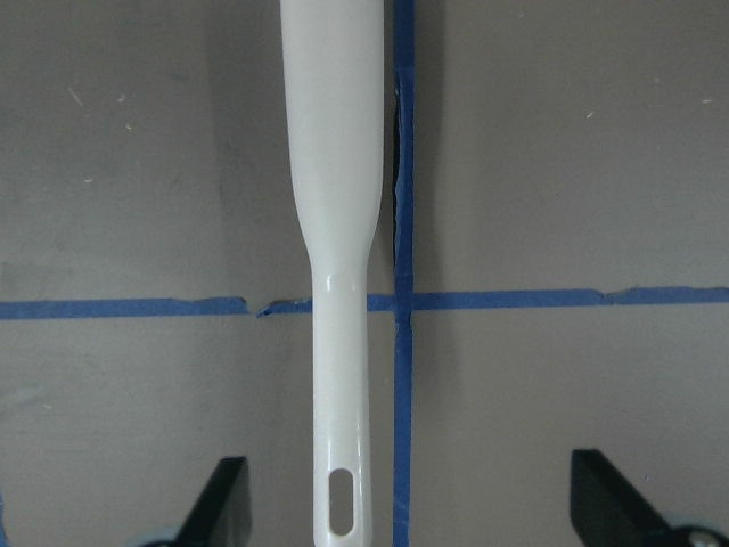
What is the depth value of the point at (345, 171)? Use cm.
Roughly 21.4 cm
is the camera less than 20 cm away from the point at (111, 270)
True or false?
False
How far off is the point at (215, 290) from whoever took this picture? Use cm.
Roughly 27.8 cm
